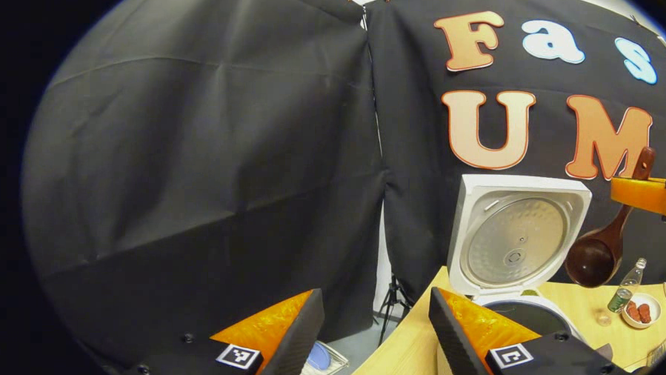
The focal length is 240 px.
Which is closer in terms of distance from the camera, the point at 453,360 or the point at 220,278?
the point at 453,360

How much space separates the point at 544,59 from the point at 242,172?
39.74 inches

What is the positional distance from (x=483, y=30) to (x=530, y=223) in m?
0.855

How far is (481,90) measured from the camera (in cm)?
64.1

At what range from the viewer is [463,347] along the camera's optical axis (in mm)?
65

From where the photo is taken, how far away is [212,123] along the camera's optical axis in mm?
470

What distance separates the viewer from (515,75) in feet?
1.746

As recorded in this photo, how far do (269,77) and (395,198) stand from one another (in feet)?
2.399

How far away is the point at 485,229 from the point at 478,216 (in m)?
0.032

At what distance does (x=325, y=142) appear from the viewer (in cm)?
74.1

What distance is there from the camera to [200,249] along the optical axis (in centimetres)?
45.3

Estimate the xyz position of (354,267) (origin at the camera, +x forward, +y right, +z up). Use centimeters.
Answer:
(94.5, 8.2, -38.1)

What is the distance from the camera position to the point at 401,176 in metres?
0.954

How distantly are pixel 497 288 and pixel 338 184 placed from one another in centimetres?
59.7

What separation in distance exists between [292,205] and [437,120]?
64.1cm

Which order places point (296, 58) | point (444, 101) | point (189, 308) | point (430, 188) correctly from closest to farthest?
point (189, 308)
point (296, 58)
point (444, 101)
point (430, 188)

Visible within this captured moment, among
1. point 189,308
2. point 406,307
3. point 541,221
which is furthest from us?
point 406,307

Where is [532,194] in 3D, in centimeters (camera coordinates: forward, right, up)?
(25.1, 28.2, -0.8)

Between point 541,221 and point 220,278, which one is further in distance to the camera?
point 220,278

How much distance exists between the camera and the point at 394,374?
32.2 centimetres

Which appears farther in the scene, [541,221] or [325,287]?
[325,287]

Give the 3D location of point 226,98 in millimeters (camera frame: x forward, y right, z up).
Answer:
(490, -262, 237)

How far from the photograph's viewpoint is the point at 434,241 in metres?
0.917
